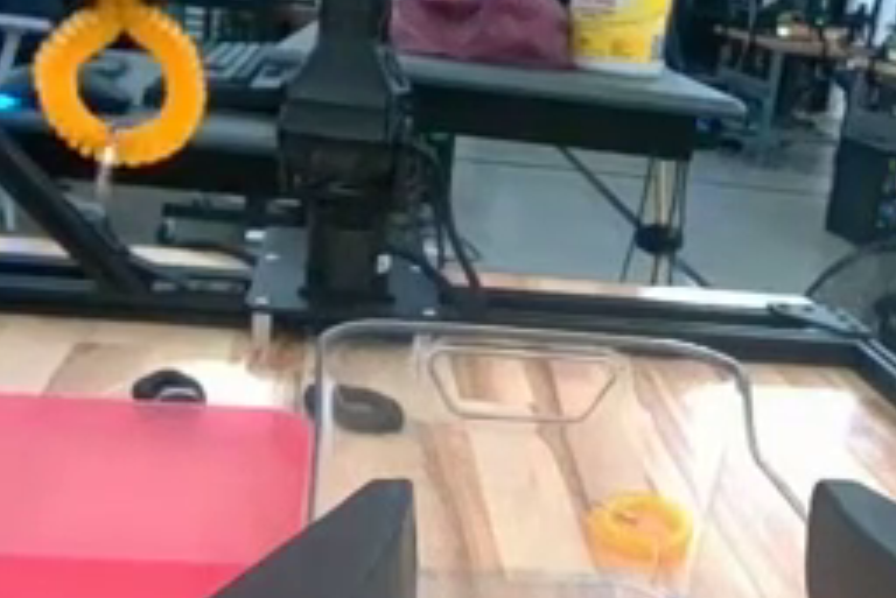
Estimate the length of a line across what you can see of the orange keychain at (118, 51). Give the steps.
Real span ≈ 4.0 cm
Endpoints: (39, 101), (169, 20)
Apparent span = √((169 − 39)² + (101 − 20)²) = 153 px
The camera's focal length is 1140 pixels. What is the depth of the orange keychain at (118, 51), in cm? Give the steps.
Depth = focal length × real span ÷ apparent span = 1140 × 4.0 ÷ 153 = 29.8 cm
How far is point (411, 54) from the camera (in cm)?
113.8
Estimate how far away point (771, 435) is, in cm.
67.9
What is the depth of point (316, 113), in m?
0.700
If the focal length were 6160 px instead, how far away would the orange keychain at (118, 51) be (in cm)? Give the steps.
Depth = focal length × real span ÷ apparent span = 6160 × 4.0 ÷ 153 = 161.0 cm
